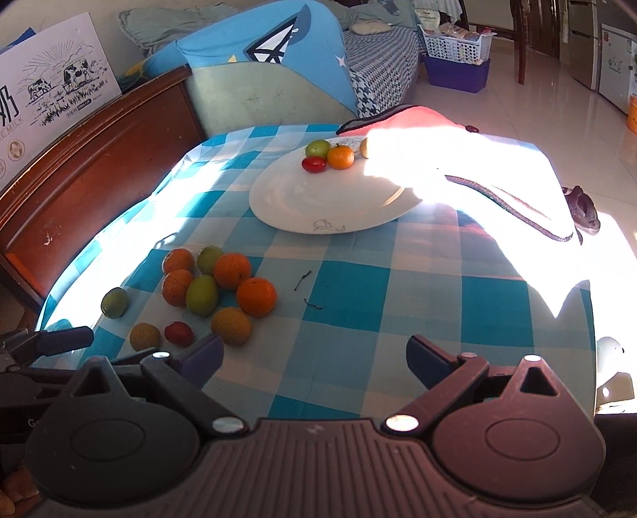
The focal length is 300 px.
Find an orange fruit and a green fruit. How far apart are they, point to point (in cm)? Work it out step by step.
Orange fruit: pixel (255, 294), depth ≈ 20.9 cm
Green fruit: pixel (202, 295), depth ≈ 22.4 cm
Offset across the image ≈ 4.7 cm
Depth offset = 22.4 - 20.9 = 1.5 cm
Total distance = √(offset across the image² + depth offset²) = √(4.7² + 1.5²) = 4.9 cm
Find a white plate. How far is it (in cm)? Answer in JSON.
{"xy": [290, 198], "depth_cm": 31.0}
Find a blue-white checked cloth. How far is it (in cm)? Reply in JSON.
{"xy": [425, 272], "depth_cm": 21.8}
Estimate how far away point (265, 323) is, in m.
0.217
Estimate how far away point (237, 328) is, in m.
0.198
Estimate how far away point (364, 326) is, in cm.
19.9
